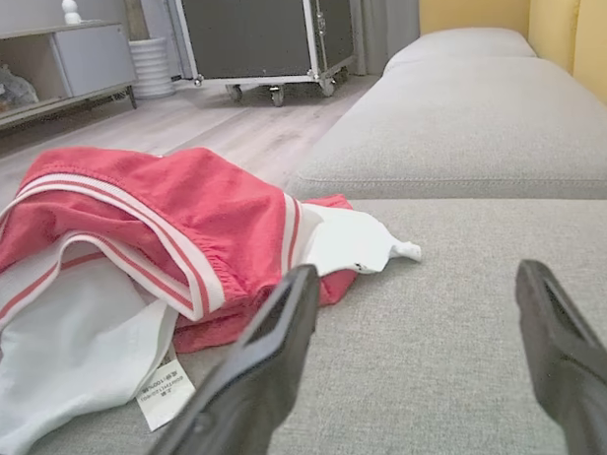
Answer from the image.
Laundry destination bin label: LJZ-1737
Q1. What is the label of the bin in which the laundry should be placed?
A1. The laundry should be placed in the bin labelled LJZ-1737.

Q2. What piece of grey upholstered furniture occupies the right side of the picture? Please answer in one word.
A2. Sofa

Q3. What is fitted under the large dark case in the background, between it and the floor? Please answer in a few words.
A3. Caster wheels

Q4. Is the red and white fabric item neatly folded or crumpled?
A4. The red and white fabric item is crumpled.

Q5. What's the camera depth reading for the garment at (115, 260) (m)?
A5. 0.280

